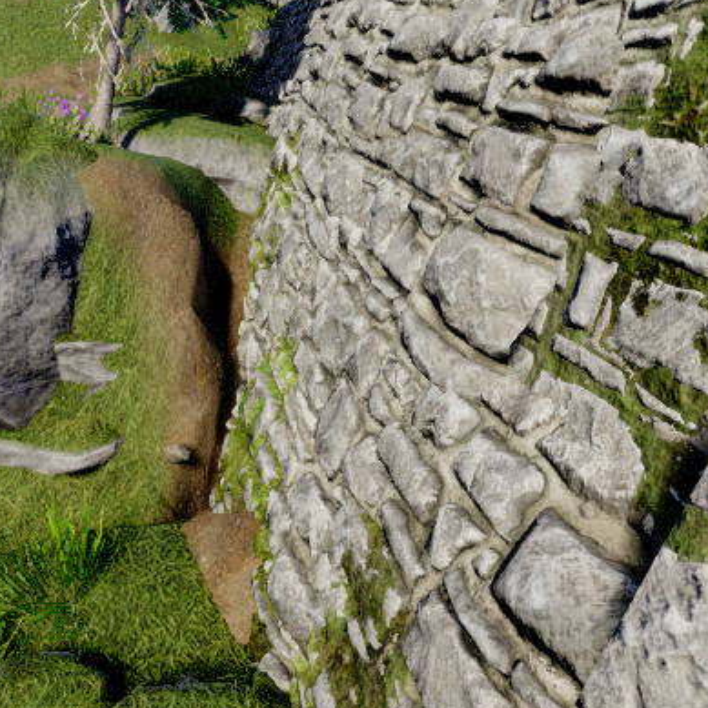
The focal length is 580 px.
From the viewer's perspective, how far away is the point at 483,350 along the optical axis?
128 inches

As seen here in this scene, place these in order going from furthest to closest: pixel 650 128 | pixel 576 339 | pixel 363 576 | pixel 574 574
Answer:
pixel 363 576 > pixel 576 339 > pixel 650 128 > pixel 574 574

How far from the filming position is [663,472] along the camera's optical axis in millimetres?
2277

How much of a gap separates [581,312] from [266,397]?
3428 millimetres

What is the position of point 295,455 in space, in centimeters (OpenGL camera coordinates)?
(-49, -81, -479)

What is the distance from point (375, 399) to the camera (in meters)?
3.88

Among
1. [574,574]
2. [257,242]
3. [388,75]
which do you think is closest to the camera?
[574,574]

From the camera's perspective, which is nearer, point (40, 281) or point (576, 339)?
point (576, 339)

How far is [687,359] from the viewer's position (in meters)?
2.24

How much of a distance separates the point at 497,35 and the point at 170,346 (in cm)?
415

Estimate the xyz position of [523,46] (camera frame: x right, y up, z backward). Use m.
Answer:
(1.03, 1.89, -3.47)

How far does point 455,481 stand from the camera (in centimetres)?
309

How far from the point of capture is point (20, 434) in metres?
5.60

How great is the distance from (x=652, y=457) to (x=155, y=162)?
6.15 metres

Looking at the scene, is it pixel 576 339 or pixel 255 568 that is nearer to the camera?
pixel 576 339

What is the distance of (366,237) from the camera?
4816 millimetres

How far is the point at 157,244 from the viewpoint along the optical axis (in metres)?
6.13

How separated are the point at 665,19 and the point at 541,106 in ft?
2.21

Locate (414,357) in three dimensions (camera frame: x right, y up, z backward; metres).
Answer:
(0.36, -0.01, -3.61)

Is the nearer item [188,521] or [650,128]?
[650,128]

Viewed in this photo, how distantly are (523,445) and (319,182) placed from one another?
4148mm

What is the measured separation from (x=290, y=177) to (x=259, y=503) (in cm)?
432

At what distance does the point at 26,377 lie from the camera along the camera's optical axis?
5404 millimetres
